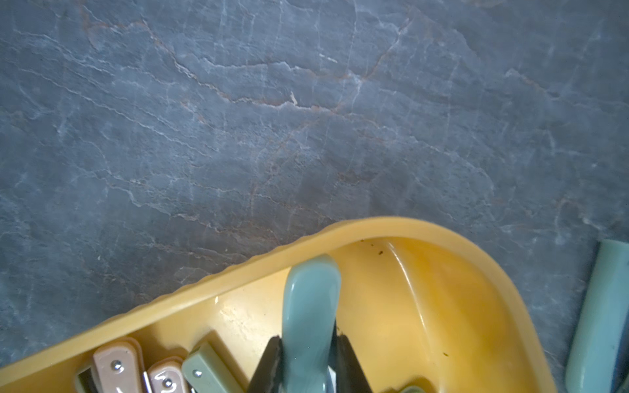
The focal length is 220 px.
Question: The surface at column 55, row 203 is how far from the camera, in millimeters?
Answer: The surface at column 55, row 203 sits about 144 mm away.

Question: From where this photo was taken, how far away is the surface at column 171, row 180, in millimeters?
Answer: 143 mm from the camera.

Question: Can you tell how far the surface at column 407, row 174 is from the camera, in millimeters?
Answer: I'd estimate 141 mm.

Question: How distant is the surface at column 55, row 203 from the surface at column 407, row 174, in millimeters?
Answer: My estimate is 230 mm.

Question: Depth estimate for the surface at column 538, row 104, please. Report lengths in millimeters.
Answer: That's 136 mm.

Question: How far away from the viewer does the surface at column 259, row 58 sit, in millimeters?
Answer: 137 mm from the camera.

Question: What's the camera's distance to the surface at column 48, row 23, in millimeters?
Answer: That's 138 mm.

